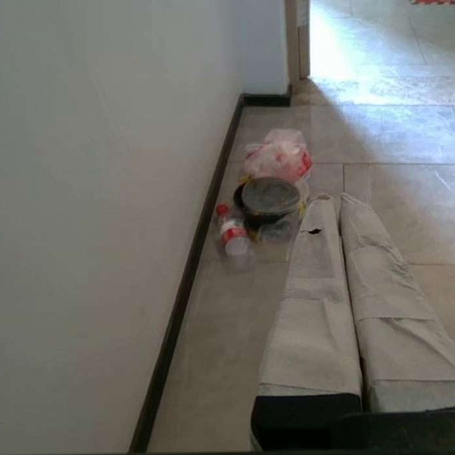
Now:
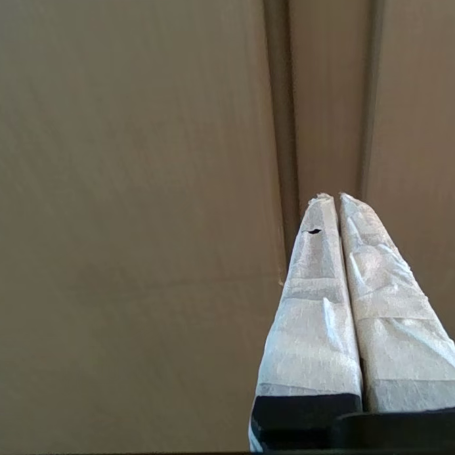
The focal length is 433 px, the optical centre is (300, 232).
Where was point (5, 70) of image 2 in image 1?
out of view
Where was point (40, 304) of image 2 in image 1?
out of view
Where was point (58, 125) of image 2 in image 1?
out of view
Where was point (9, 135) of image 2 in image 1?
out of view
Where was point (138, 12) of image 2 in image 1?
out of view
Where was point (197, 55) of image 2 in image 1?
out of view
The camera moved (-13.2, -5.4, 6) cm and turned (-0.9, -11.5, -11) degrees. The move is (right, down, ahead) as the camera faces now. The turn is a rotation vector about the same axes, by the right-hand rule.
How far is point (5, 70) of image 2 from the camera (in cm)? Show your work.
Match in image 1: out of view, so can't triangulate
Depth ~ 24.2 cm
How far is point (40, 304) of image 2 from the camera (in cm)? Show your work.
Match in image 1: out of view, so can't triangulate
Depth ~ 40.1 cm
